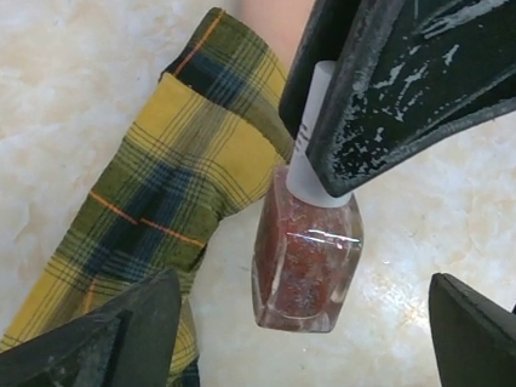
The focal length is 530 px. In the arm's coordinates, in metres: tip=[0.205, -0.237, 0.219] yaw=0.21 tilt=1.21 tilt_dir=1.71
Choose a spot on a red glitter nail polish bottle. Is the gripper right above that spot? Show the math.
Red glitter nail polish bottle: at (307, 256)
Where the gripper would land: (300, 287)
Gap right in the image ≈ -0.004 m
Gap up in the image ≈ 0.001 m
Image right, in the arm's axes = (cos(yaw), sin(yaw)) = (cos(0.21), sin(0.21)) = (0.978, 0.208)
Image up, in the arm's axes = (-sin(yaw), cos(yaw)) = (-0.208, 0.978)
Move = gap right · image right + gap up · image up = -0.004 · (0.978, 0.208) + 0.001 · (-0.208, 0.978) = (-0.004, 0.000) m
Target = tip + move = (0.205, -0.237) + (-0.004, 0.000) = (0.201, -0.237) m
Distance to move = √((-0.004)² + 0.000²) = 0.004 m
Lined up (within 0.02 m)? 0.004 < 0.02, so yes
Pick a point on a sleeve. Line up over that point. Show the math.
Sleeve: at (154, 188)
Where the gripper would land: (300, 287)
Gap right in the image ≈ -0.062 m
Gap up in the image ≈ 0.090 m
Image right, in the arm's axes = (cos(yaw), sin(yaw)) = (cos(0.21), sin(0.21)) = (0.978, 0.208)
Image up, in the arm's axes = (-sin(yaw), cos(yaw)) = (-0.208, 0.978)
Move = gap right · image right + gap up · image up = -0.062 · (0.978, 0.208) + 0.090 · (-0.208, 0.978) = (-0.079, 0.075) m
Target = tip + move = (0.205, -0.237) + (-0.079, 0.075) = (0.126, -0.162) m
Distance to move = √((-0.079)² + 0.075²) = 0.109 m
Already lined up (within 0.02 m)? 0.109 ≥ 0.02, so no
